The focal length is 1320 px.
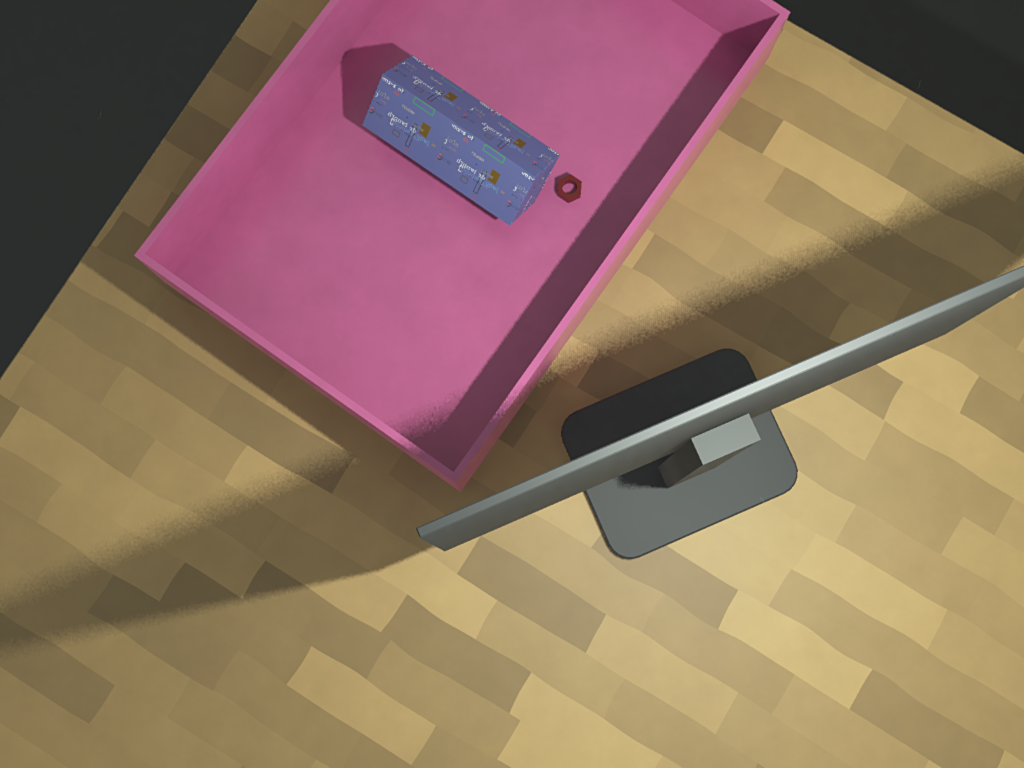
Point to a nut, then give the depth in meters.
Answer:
(572, 181), 1.458 meters

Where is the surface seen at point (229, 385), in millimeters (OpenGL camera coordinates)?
(-308, -2, -1436)

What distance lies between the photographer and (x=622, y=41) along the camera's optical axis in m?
1.493

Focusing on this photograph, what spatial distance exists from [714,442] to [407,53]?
24.50 inches

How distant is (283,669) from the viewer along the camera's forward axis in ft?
4.559

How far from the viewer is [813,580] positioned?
140.2 centimetres

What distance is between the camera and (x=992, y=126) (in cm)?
224.4

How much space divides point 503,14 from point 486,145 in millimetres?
210

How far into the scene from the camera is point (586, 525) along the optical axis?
1.412 metres

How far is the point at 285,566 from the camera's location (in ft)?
4.613

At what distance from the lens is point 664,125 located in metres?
1.477

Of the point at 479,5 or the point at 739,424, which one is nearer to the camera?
the point at 739,424

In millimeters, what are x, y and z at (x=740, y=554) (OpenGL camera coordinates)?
(244, -182, -1406)

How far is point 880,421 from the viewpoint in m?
1.428

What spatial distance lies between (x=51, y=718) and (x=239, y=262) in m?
0.523

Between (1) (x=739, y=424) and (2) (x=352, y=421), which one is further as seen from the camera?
(2) (x=352, y=421)

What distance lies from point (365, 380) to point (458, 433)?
0.117 meters
